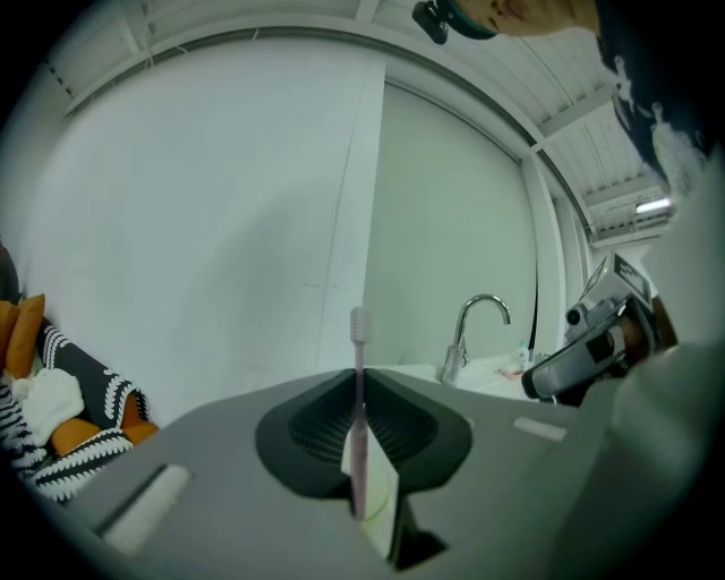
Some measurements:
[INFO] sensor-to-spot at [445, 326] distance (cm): 69.5
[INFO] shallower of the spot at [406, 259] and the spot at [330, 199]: spot at [330, 199]
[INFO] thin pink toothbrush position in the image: [359, 420]
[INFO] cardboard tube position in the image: cardboard tube not found
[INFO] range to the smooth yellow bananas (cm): smooth yellow bananas not found
